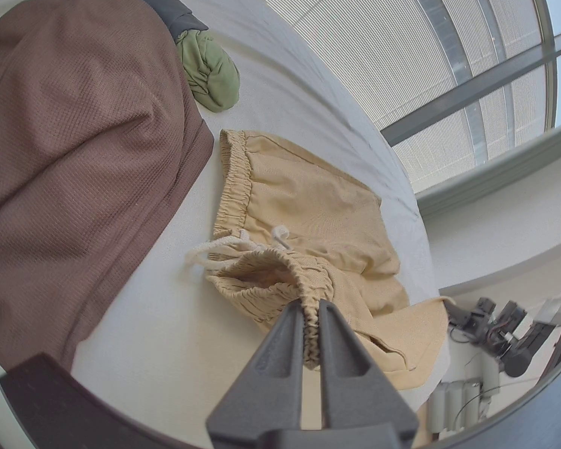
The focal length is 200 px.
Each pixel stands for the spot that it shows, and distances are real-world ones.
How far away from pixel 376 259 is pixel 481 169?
6.040 ft

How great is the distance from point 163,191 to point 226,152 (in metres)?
0.094

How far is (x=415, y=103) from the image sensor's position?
1019 mm

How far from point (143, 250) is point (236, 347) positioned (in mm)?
116

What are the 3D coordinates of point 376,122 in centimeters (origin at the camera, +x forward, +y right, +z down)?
(123.4, 72.0, -76.7)

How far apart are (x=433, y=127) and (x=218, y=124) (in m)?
1.564

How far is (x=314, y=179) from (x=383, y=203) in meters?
0.394

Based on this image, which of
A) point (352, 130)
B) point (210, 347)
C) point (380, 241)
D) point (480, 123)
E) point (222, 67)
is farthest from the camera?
point (480, 123)

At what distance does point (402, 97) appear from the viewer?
1.010 metres

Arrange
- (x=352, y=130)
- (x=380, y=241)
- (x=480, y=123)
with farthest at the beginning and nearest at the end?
1. (x=480, y=123)
2. (x=352, y=130)
3. (x=380, y=241)

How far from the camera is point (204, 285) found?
171 mm

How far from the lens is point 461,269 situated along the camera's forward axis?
53.91 inches

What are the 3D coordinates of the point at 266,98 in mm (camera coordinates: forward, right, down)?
(317, -31, -231)

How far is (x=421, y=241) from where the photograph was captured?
2.910 feet

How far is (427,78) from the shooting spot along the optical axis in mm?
842

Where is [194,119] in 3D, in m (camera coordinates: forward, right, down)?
(0.193, -0.099, -0.114)

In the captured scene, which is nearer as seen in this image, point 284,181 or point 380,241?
point 284,181

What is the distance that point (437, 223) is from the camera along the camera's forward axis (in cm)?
164.7

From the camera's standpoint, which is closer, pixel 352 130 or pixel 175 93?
pixel 175 93

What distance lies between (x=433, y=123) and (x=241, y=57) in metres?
1.423

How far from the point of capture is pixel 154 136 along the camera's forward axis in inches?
5.46

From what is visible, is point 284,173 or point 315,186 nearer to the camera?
point 284,173

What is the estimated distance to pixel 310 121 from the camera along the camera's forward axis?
0.404 metres
